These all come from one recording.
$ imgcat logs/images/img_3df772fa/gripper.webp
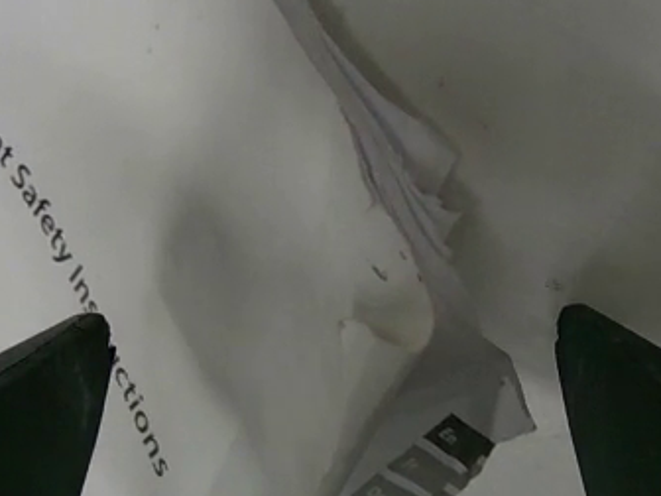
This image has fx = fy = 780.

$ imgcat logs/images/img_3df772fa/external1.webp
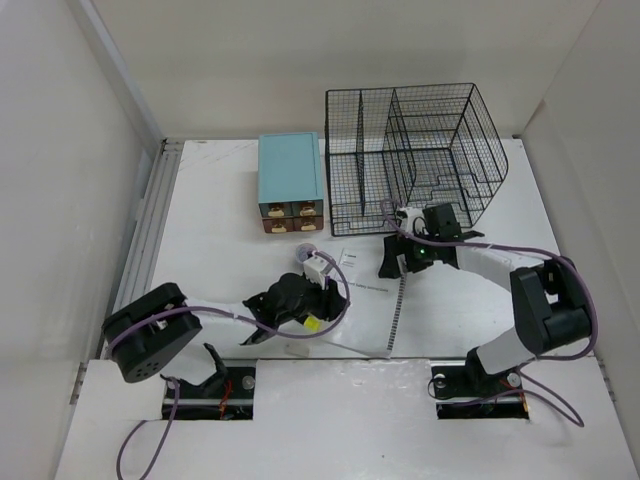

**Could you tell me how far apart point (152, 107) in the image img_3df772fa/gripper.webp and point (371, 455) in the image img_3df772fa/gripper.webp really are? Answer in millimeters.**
98 mm.

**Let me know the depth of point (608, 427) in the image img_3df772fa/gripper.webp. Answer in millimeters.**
118 mm.

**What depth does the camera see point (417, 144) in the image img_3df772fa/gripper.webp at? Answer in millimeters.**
153 mm.

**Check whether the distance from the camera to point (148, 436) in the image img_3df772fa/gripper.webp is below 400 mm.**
Yes.

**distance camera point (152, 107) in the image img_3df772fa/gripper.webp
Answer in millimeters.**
180 mm.

